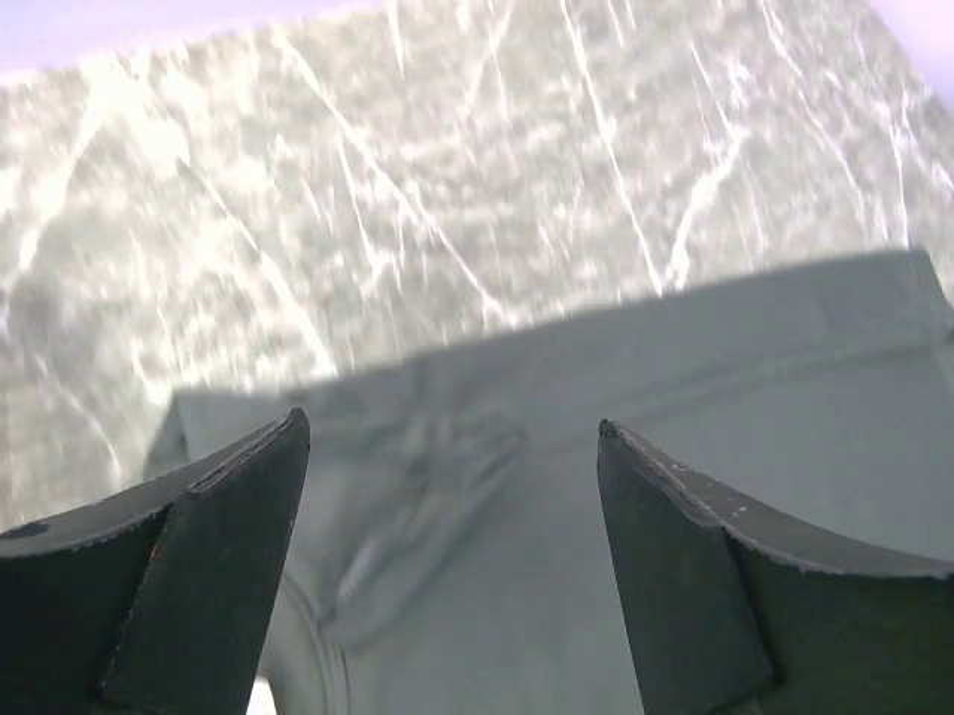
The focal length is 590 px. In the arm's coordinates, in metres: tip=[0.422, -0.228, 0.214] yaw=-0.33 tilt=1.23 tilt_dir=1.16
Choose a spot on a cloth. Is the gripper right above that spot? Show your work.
Cloth: pixel (449, 587)
Going straight down, the gripper lands at: (383, 505)
Gap right in the image ≈ 0.040 m
Gap up in the image ≈ -0.042 m
Image right, in the arm's axes = (cos(yaw), sin(yaw)) = (cos(-0.33), sin(-0.33)) = (0.946, -0.324)
Image up, in the arm's axes = (-sin(yaw), cos(yaw)) = (0.324, 0.946)
Move = gap right · image right + gap up · image up = 0.040 · (0.946, -0.324) + (-0.042) · (0.324, 0.946) = (0.024, -0.053) m
New position = tip + move = (0.422, -0.228) + (0.024, -0.053) = (0.446, -0.281) m
Length of the move = √(0.024² + (-0.053)²) = 0.058 m
Lined up (within 0.02 m)? 0.058 ≥ 0.02, so no
